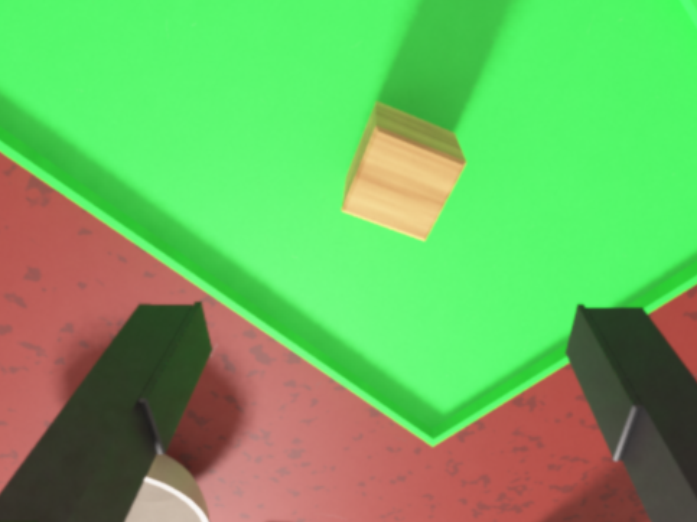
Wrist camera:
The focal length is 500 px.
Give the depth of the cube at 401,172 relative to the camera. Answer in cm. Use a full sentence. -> The distance between the camera and the cube at 401,172 comes out to 16.8 centimetres.
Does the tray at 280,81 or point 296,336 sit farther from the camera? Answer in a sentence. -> Comparing how far the tray at 280,81 and point 296,336 are from the camera, the farther is point 296,336.
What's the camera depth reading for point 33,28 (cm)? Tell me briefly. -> The depth of point 33,28 is 18.2 centimetres.
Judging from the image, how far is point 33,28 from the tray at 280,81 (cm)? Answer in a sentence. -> In the real scene, point 33,28 and the tray at 280,81 are separated by 8.7 centimetres, point to point.
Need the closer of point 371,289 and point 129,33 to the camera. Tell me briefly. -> Depth-wise, of point 371,289 and point 129,33, the nearer is point 129,33.
